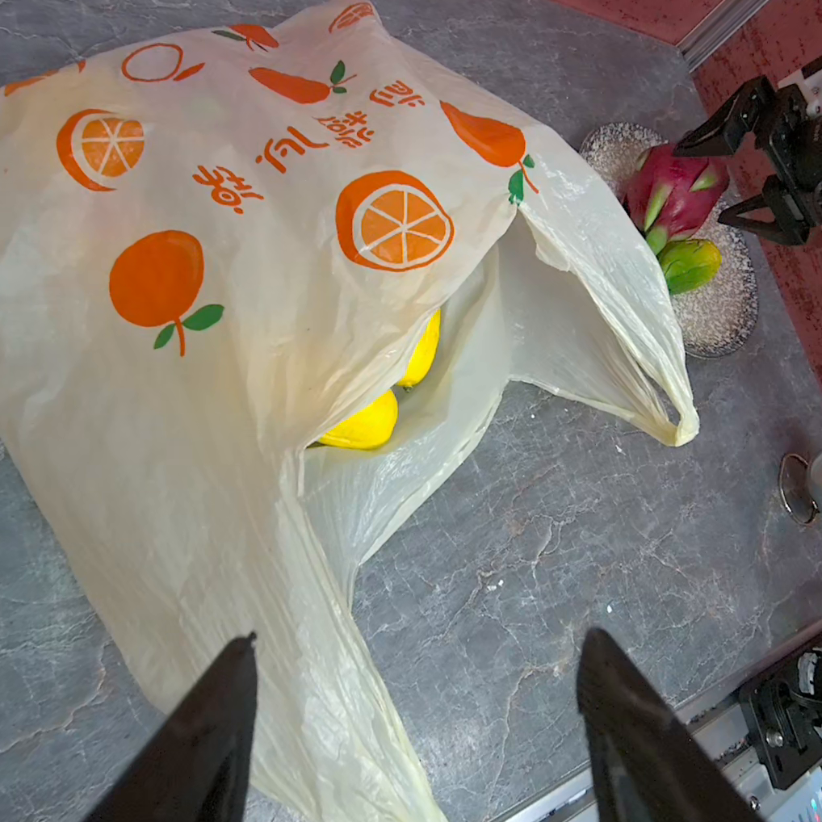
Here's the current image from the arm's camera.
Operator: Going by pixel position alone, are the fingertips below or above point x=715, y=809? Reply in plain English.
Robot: The fingertips appear above point x=715, y=809 in the picture.
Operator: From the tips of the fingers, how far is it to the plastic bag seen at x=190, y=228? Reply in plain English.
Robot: Around 19.6cm to the plastic bag.
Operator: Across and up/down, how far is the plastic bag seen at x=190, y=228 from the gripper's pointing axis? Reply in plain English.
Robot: You'd move 9.7cm to the left and 2.7cm up.
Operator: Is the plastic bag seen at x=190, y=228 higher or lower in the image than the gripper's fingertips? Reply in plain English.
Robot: The plastic bag seen at x=190, y=228 is higher in the image.
